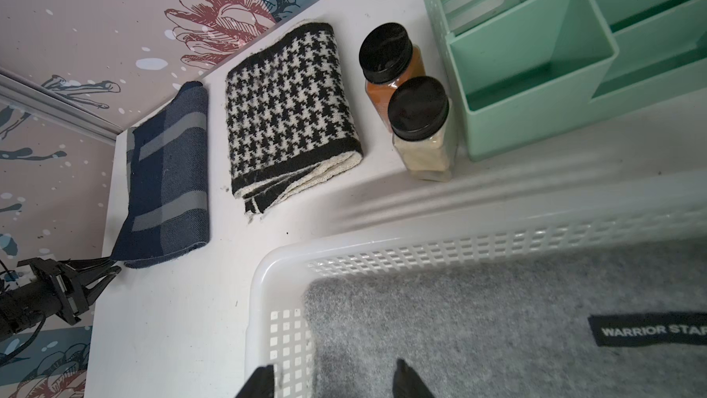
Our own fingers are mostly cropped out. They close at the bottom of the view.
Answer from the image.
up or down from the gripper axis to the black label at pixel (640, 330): down
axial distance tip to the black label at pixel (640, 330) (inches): 2.1
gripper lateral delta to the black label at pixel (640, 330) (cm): 18.4 to the right
